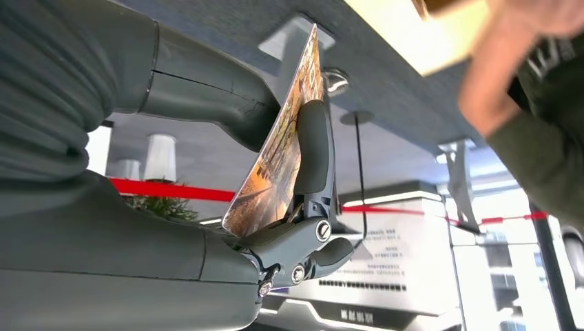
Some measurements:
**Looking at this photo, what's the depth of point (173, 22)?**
1.43 m

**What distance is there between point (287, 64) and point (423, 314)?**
3.98 m

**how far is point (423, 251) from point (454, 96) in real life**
2.66 m

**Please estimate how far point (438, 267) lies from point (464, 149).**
1.82 m

